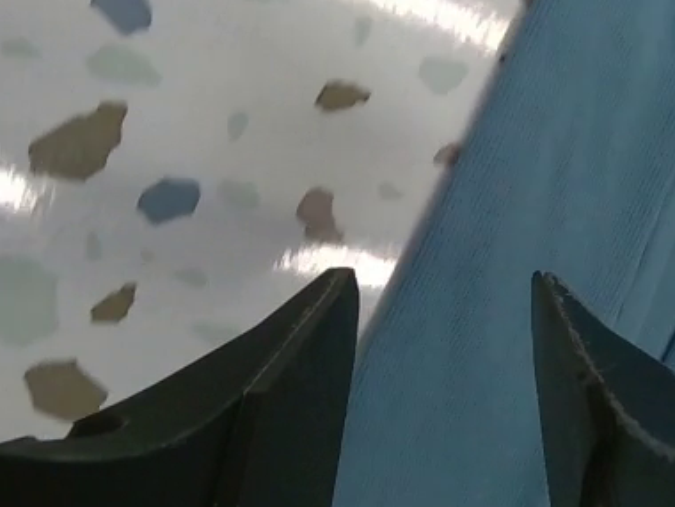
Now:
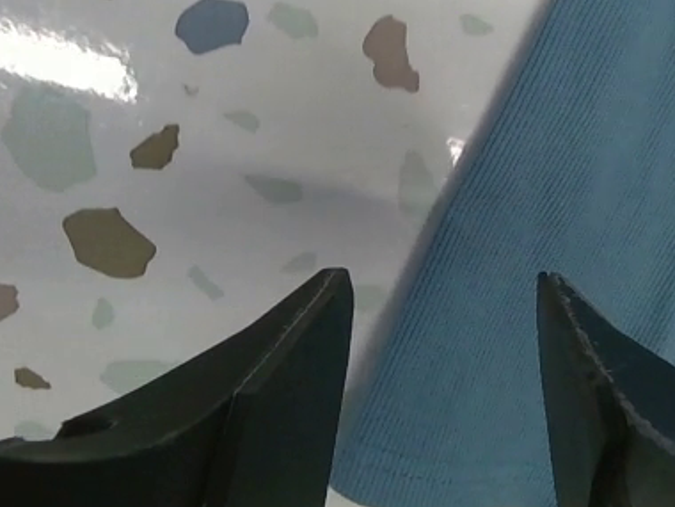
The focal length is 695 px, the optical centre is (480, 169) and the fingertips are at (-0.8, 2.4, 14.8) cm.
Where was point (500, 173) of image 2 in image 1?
[414, 311]
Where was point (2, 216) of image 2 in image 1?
out of view
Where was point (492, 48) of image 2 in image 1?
[405, 209]
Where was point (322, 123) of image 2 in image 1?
[260, 277]
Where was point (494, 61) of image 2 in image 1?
[406, 219]
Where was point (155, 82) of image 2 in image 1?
[116, 249]
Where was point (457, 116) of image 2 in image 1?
[376, 265]
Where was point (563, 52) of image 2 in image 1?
[464, 210]
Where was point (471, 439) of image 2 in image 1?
out of view
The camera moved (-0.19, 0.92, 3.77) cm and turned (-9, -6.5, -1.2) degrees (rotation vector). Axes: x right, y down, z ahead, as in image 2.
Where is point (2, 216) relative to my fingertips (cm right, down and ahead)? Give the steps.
In image 1: out of view, so can't triangulate
Depth ≈ 15.3 cm
Right of the camera ≈ -10.7 cm
Down from the camera ≈ 1.0 cm
From the fingertips = (right, down, depth) - fingertips = (-10.7, 1.0, 15.3) - (-0.8, 2.4, 14.8) = (-9.9, -1.4, 0.5) cm
Would the fingertips close on that exact spot? no
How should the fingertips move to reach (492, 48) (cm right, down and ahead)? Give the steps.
In image 1: (405, 209)
Lens distortion: small
With the camera's turn undone = (405, 209) rotated by (9, 6.5, 1.2) degrees = (484, 99)
Disparity in y = 99 - 48 = 51 px
Pixels from centre = 99 - 169 = -70 px
Depth = (focal length × move down - pixels from centre × move ahead) / disparity = (695 × 0.92 - (-70) × 3.77) / 51 = (639.4 - (-263.9)) / 51 = 903.3 / 51 = 17.7 cm
Right of the camera = (x - centre x) × depth / focal length = (492 - 480) × 17.7 / 695 = 0.3 cm
Down from the camera = (y - centre y) × depth / focal length = (48 - 169) × 17.7 / 695 = -3.1 cm
From the fingertips = (right, down, depth) - fingertips = (0.3, -3.1, 17.7) - (-0.8, 2.4, 14.8) = (1.1, -5.5, 2.9) cm
Would the fingertips close on that exact spot? no
